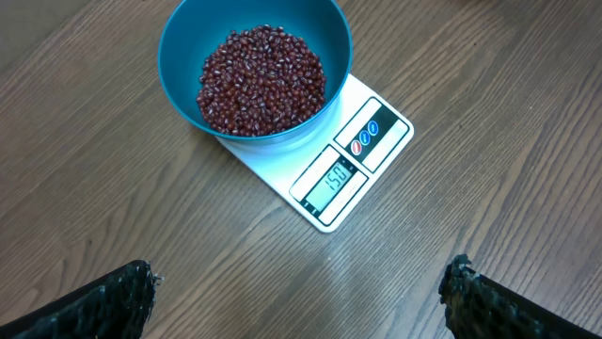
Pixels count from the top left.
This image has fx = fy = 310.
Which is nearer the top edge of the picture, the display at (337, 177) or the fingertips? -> The display at (337, 177)
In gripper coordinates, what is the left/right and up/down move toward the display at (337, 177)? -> Right 1.4 in / down 2.9 in
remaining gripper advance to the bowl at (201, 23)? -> 10.2 in
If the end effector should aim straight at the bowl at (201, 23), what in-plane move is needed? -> Left 3.8 in / up 2.8 in
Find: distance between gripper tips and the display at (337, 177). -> 8.8 in
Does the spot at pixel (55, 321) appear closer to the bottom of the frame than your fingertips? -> Yes
